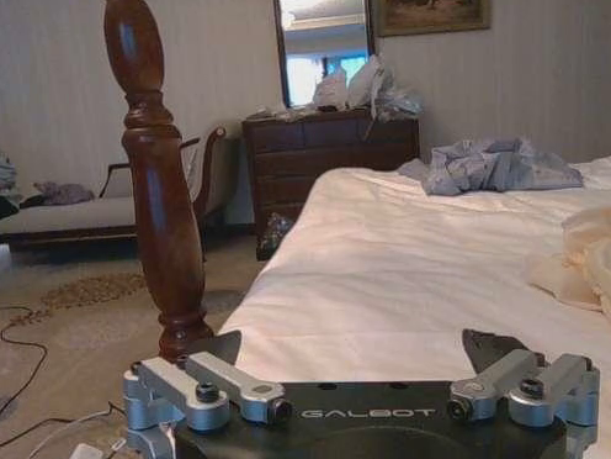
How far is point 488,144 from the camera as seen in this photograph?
1.36m

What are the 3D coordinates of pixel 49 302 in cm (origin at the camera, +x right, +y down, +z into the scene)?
(-138.0, 39.7, 267.5)

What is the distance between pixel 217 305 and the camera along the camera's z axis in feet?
7.89

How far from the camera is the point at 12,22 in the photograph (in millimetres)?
3719

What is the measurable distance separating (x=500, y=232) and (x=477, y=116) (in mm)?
3072

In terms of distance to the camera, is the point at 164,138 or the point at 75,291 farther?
the point at 75,291

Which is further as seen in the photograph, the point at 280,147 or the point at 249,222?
the point at 249,222

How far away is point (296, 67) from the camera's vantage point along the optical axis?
140.09 inches

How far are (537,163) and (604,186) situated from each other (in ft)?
0.56

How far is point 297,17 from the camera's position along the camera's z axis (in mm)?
3484

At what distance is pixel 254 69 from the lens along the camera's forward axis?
3.63 m

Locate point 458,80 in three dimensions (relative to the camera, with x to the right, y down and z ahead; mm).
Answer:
(1133, -1097, 3525)

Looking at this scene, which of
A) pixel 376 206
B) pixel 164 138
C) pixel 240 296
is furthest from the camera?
pixel 240 296

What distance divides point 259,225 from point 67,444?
212.1 cm

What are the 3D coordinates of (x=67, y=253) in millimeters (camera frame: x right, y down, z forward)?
(-1830, 185, 3803)

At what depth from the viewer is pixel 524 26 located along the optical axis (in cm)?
340.5

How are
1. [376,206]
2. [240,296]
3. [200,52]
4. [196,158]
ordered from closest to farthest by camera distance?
[376,206] < [240,296] < [196,158] < [200,52]

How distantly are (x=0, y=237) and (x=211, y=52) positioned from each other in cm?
193.7

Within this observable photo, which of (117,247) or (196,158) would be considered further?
(117,247)

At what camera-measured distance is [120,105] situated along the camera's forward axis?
377.6 centimetres

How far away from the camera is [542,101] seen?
11.477 ft

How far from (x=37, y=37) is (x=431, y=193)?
146.10 inches

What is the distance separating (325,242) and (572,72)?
3.44 meters
